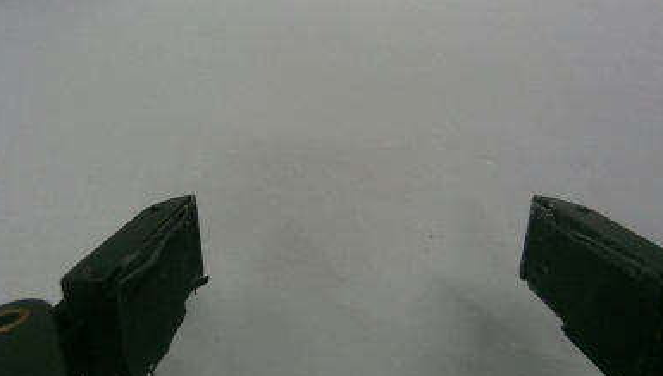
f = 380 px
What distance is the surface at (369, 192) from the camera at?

14.2 cm.

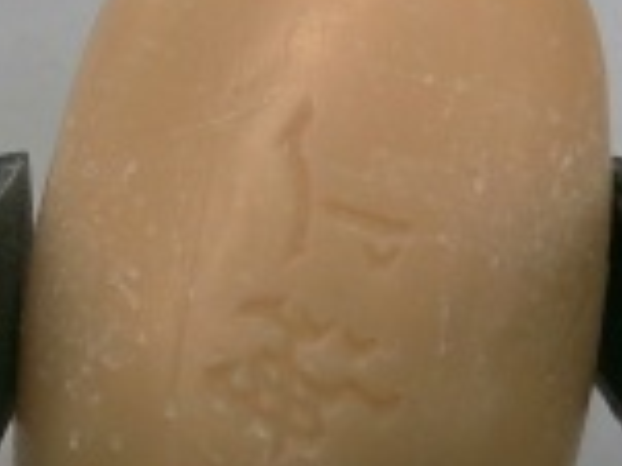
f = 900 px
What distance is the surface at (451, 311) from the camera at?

8.3 cm.

